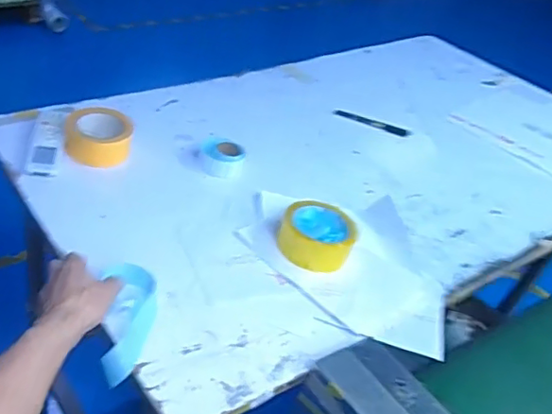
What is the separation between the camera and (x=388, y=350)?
70.1cm

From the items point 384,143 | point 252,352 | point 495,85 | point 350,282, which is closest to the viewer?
point 252,352

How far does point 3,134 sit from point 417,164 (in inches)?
28.28

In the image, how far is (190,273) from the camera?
725 mm

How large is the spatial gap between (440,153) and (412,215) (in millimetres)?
214

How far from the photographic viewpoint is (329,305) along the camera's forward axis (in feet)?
2.44

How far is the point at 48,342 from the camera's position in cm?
46.7

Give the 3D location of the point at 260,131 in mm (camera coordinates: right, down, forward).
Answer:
(-31, -138, 1056)

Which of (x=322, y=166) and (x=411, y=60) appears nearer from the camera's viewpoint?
(x=322, y=166)

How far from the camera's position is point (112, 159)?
86.9 cm

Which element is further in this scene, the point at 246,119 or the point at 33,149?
the point at 246,119

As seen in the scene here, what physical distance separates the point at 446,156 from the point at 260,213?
43.1 cm

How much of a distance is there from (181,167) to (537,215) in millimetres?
562

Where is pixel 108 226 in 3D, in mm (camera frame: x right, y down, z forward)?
(-230, 28, 756)

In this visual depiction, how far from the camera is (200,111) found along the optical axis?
3.516 ft

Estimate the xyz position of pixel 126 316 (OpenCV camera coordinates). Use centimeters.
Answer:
(-16.8, 12.5, 62.6)

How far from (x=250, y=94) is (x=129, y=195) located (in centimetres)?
43.4

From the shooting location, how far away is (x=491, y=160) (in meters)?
1.14

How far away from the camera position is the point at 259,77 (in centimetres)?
122.7

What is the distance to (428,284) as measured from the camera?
32.16 inches

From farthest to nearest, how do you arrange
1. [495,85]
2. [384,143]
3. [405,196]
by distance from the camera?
[495,85], [384,143], [405,196]

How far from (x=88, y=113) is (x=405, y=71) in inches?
31.58
